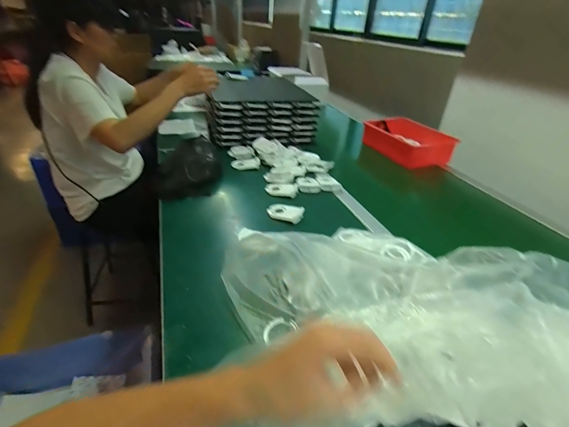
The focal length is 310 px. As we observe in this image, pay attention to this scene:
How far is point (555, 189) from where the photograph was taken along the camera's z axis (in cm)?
94.1

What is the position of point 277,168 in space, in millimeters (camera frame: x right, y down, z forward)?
(-23, -139, 958)

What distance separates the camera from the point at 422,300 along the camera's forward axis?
373 millimetres

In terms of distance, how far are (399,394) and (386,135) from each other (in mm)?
953

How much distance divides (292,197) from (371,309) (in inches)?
18.57

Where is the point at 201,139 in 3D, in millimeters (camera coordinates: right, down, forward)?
(-259, -232, 978)

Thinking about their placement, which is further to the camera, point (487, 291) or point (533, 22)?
point (533, 22)

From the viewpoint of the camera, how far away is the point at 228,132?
3.611ft

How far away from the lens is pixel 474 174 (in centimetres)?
106.8

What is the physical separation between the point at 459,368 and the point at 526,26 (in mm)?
1269

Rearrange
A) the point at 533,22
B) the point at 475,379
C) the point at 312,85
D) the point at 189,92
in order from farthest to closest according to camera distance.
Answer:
the point at 312,85 > the point at 533,22 > the point at 189,92 > the point at 475,379

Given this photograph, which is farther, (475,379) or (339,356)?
(475,379)

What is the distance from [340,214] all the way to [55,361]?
1.037 meters

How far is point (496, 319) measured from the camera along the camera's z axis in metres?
0.336

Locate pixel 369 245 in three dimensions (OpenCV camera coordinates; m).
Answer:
(0.157, 0.059, 0.578)

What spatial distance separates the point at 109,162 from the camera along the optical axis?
1.080 metres

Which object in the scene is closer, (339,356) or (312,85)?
(339,356)

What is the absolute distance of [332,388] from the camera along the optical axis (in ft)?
0.868

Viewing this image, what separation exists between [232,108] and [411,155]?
623 millimetres

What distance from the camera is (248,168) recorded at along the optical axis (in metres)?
0.982

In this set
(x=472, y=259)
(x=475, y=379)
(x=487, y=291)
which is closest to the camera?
(x=475, y=379)

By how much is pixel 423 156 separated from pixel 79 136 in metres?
1.090

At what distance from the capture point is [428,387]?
307 mm
